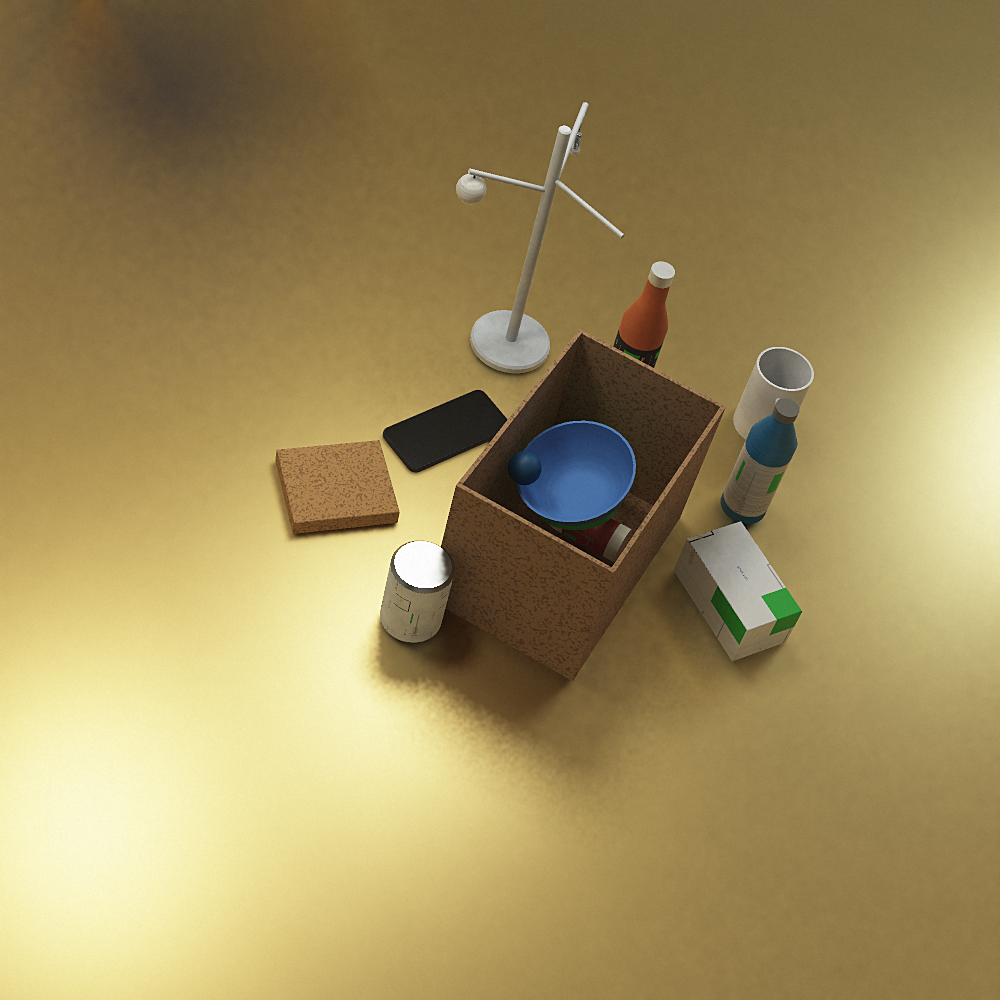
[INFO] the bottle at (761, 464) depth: 2.22 m.
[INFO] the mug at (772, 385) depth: 2.31 m.
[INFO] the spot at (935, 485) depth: 2.41 m.
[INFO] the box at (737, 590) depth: 2.15 m.
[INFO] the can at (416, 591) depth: 2.02 m.
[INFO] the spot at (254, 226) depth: 2.49 m.
